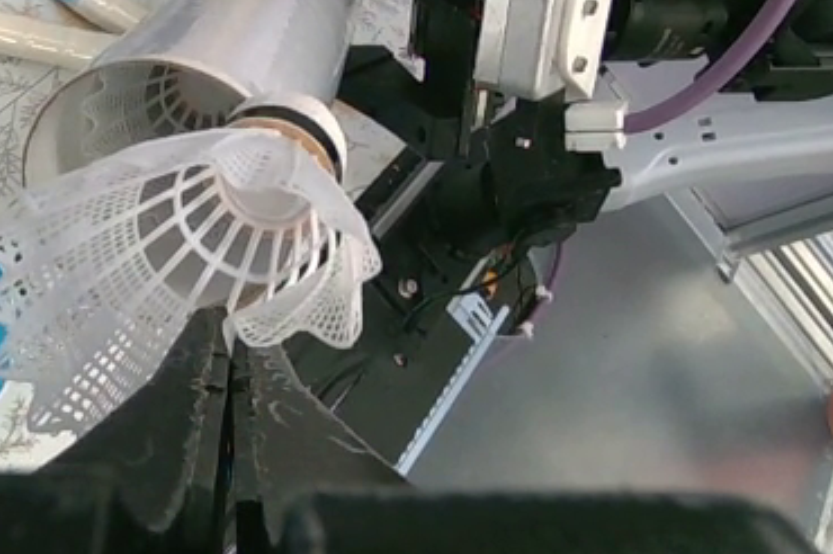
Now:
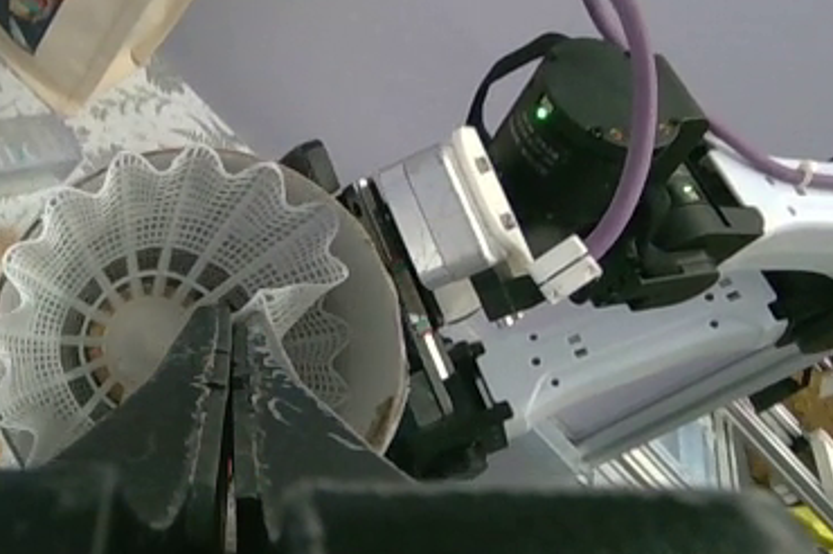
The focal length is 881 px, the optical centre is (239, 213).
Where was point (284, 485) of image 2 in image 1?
on the gripper
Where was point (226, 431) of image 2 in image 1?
on the gripper
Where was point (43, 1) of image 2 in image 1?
out of view
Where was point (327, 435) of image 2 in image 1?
on the gripper
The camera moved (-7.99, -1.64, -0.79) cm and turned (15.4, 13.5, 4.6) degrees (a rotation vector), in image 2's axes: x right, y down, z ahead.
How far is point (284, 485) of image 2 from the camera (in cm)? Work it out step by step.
In image 1: it moves with the camera, so can't triangulate
Depth ≈ 7.5 cm
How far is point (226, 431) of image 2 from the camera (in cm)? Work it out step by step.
In image 1: it moves with the camera, so can't triangulate
Depth ≈ 9.3 cm
